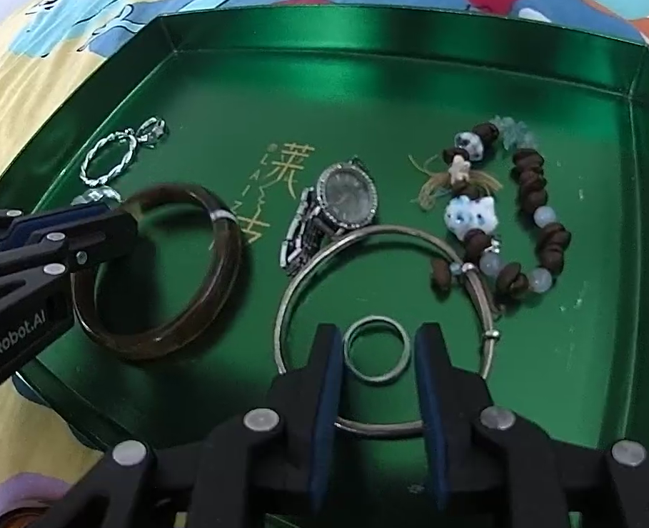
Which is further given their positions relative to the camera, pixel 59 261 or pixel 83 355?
pixel 83 355

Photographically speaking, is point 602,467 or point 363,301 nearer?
point 602,467

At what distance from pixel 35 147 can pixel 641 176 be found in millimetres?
301

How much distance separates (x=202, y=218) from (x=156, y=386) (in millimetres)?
72

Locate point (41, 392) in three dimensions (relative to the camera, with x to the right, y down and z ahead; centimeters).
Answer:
(-9.7, 4.6, 12.2)

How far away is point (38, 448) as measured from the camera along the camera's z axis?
13.8 centimetres

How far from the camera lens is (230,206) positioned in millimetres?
179

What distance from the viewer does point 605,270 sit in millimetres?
127

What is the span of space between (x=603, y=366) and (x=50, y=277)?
165 millimetres

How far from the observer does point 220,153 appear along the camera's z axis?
199 mm

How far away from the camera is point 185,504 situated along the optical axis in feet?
0.233

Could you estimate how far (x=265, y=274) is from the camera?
0.157m

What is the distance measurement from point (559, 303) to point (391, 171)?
0.082 meters

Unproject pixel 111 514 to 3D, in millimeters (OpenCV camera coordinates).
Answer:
(-35, 41, 57)

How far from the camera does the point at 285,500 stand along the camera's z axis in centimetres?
7.0

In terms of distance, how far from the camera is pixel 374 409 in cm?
12.4

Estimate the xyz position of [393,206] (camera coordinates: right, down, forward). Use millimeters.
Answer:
(26, -21, 161)

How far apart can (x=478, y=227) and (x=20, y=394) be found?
0.199m

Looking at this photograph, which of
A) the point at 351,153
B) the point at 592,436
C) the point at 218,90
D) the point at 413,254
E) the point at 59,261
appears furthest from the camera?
the point at 218,90

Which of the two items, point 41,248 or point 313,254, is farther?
point 313,254

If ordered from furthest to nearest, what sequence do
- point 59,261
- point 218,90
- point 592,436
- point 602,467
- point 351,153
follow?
point 218,90 > point 351,153 > point 59,261 > point 592,436 > point 602,467

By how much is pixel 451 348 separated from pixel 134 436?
0.363 ft

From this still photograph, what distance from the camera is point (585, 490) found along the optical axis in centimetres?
6.1
